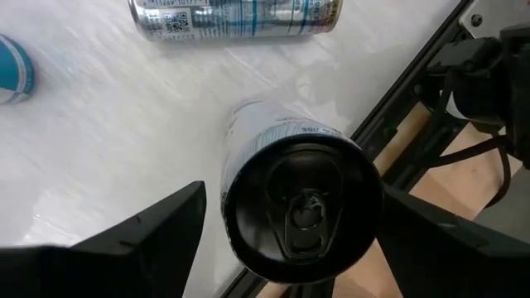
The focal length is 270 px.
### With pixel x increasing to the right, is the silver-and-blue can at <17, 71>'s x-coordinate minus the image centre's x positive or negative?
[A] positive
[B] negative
[B] negative

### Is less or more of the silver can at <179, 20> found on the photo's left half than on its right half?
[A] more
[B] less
[A] more

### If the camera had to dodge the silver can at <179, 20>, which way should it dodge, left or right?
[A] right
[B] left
[A] right

